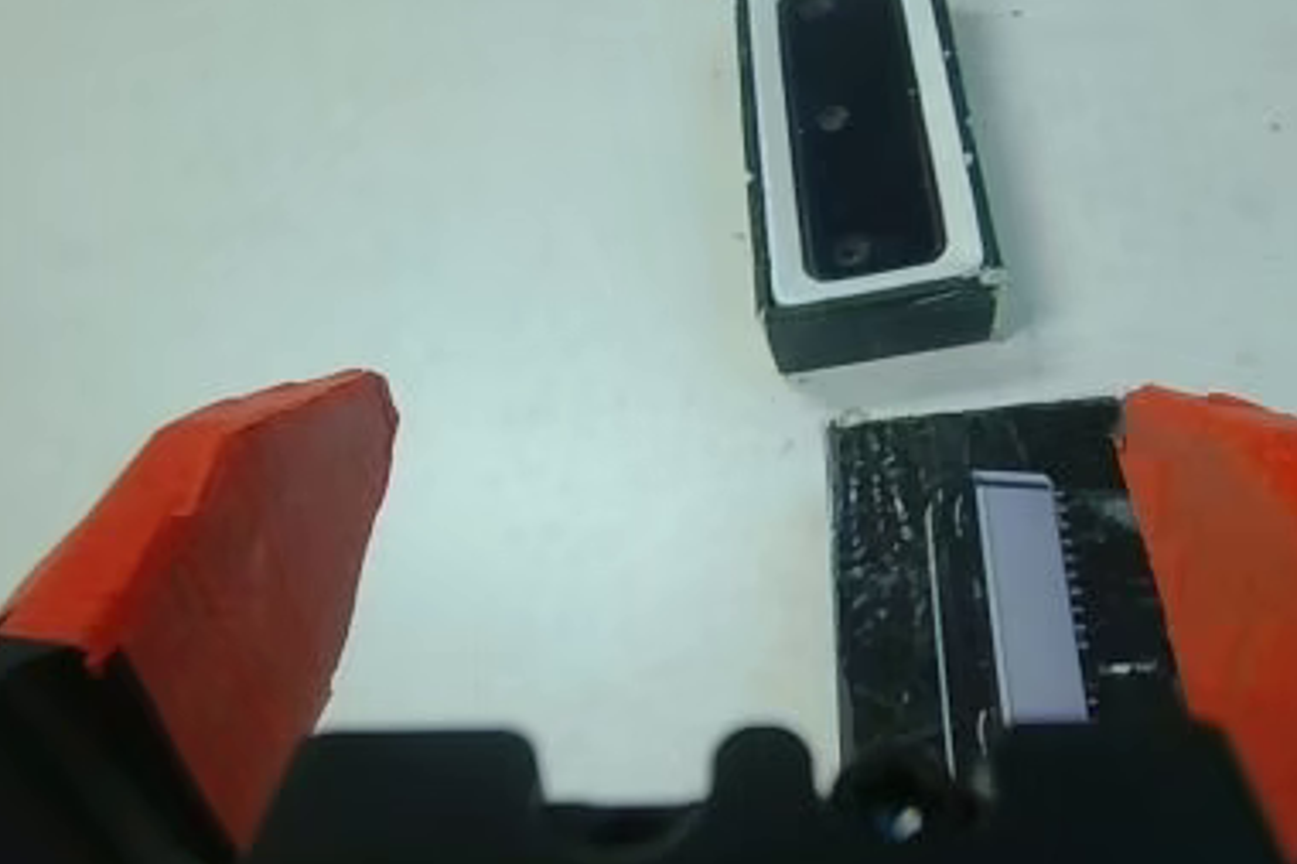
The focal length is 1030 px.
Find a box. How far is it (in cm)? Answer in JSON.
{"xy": [766, 158], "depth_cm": 21.9}
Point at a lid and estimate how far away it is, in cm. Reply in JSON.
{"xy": [977, 582], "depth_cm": 16.3}
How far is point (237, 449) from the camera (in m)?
0.092
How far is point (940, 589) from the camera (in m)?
0.164
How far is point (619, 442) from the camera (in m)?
0.223
